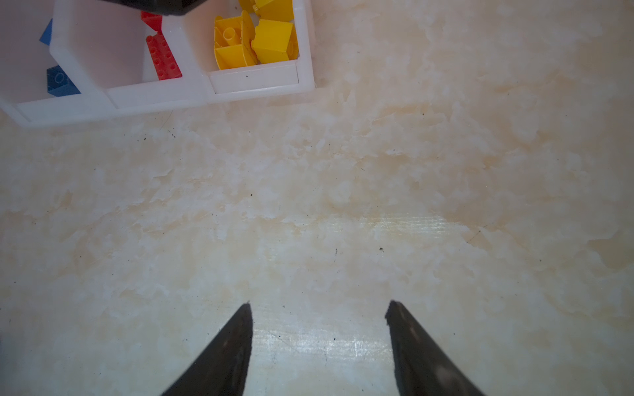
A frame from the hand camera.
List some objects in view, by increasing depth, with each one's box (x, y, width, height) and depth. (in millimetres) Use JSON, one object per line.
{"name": "yellow toy block", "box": [214, 11, 43, 59], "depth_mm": 228}
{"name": "yellow toy block", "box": [251, 19, 48, 45], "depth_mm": 233}
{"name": "white plastic bin", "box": [0, 0, 314, 126], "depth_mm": 241}
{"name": "red toy block", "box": [146, 33, 36, 47], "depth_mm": 263}
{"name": "blue toy block", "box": [47, 65, 34, 32], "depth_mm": 278}

